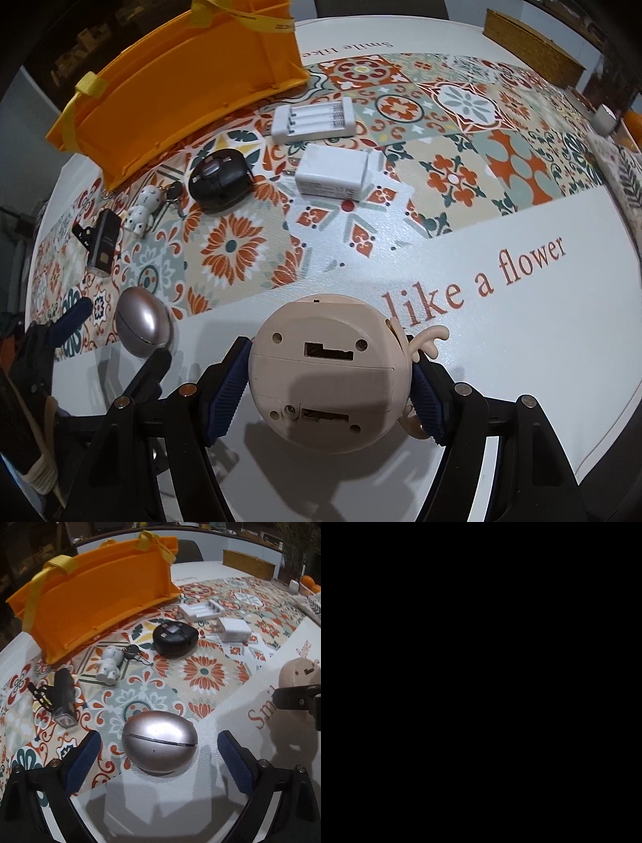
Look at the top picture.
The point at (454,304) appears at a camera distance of 14.6 cm.
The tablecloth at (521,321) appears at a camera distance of 13.5 cm.
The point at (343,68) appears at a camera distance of 23.6 cm.
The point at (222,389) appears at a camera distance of 7.8 cm.
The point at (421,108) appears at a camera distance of 19.8 cm.
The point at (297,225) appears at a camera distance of 17.5 cm.
